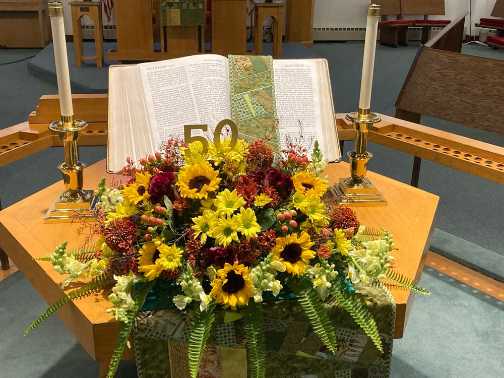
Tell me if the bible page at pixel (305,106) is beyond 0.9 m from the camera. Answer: yes
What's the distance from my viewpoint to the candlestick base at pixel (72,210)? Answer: 1.67 m
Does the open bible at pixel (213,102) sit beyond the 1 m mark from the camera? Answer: yes
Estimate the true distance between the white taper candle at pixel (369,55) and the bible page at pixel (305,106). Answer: 0.21 m
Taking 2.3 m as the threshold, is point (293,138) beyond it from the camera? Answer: no
